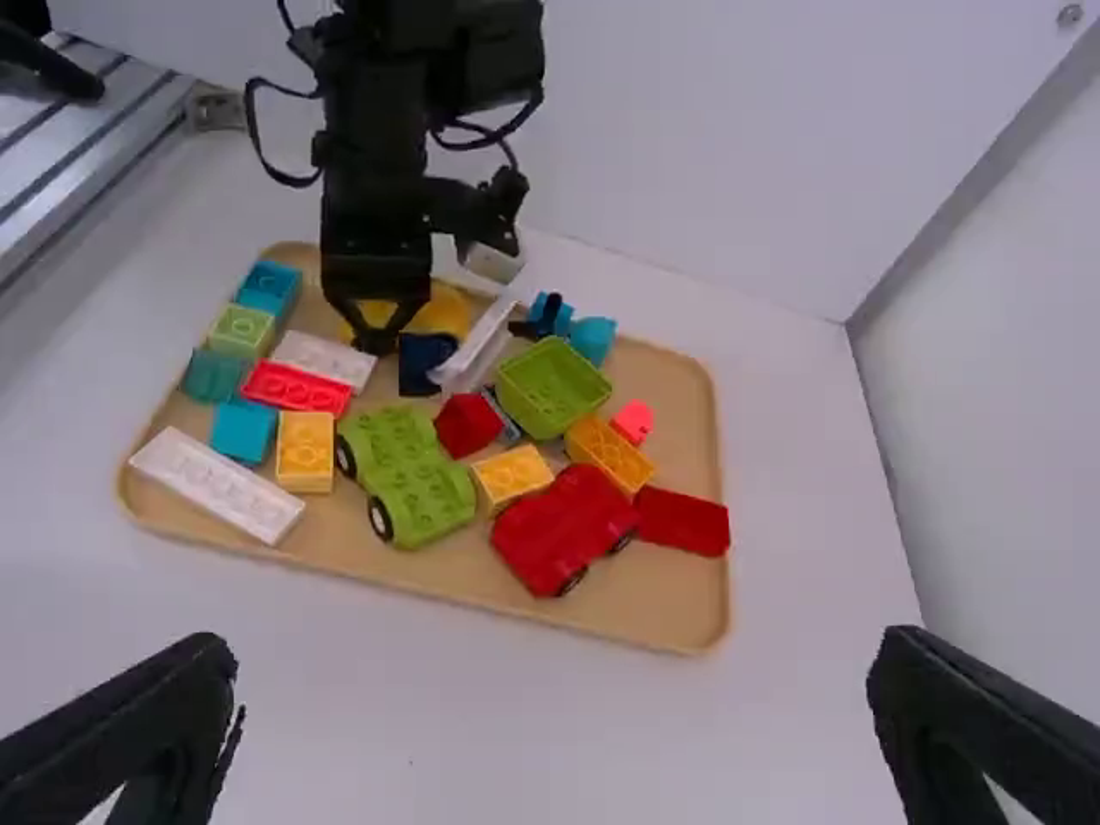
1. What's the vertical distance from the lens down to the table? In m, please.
~0.38 meters
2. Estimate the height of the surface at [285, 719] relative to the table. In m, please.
~0.00 meters
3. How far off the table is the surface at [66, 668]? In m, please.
~0.00 meters
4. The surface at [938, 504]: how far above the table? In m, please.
~0.02 meters
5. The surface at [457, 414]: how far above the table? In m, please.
~0.03 meters
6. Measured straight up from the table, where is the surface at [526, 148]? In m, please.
~0.07 meters
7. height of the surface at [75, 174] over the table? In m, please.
~0.03 meters
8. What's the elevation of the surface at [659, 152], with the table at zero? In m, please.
~0.11 meters
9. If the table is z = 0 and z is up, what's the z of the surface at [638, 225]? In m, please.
~0.04 meters
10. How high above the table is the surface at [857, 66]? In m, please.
~0.23 meters
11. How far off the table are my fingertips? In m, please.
~0.29 meters
